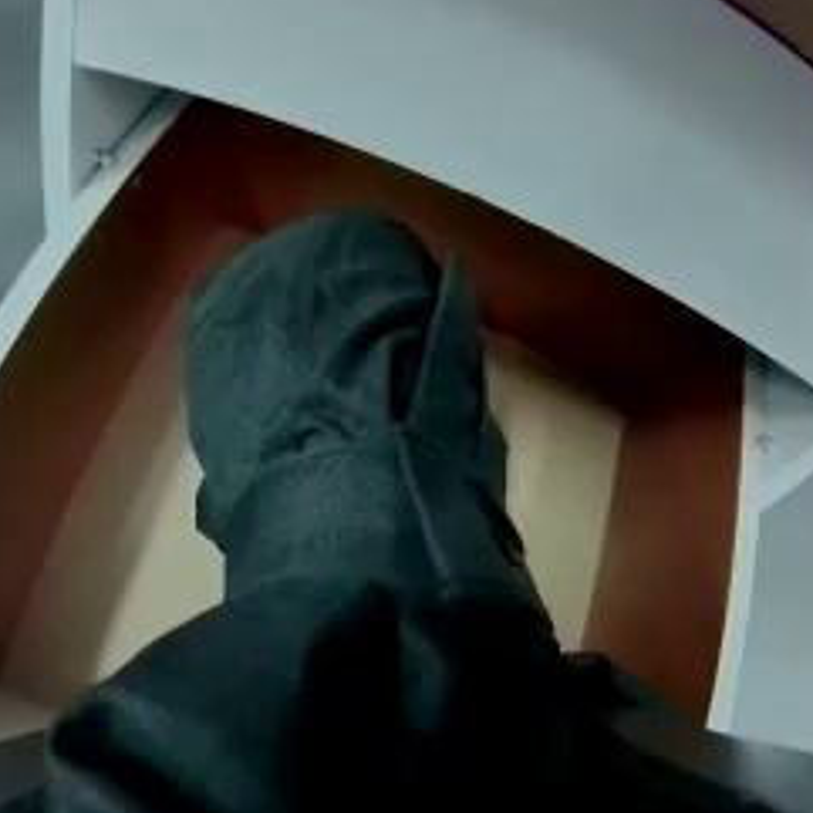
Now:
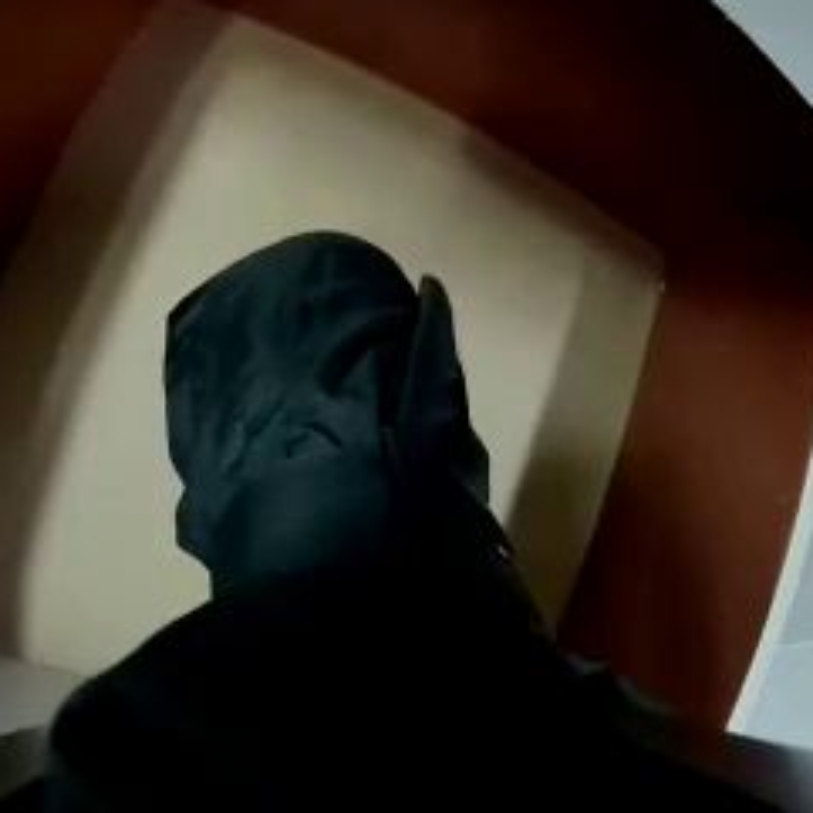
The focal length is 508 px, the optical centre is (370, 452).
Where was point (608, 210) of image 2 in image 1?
[569, 366]
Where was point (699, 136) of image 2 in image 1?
[618, 301]
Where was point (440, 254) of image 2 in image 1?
hidden
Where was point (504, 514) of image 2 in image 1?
hidden
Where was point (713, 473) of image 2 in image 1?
[663, 569]
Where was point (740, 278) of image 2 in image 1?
[677, 406]
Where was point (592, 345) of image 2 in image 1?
[562, 476]
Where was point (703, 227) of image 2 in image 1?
[646, 369]
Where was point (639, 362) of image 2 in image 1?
[608, 487]
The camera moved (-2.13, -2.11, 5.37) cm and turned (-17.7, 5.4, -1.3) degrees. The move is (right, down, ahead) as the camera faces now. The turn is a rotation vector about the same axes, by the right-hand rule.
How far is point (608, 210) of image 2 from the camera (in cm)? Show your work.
In image 1: (569, 366)
Lens distortion: too large to triangulate
Depth ~ 22.6 cm
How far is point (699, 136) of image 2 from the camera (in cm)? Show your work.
In image 1: (618, 301)
Lens distortion: too large to triangulate
Depth ~ 15.7 cm
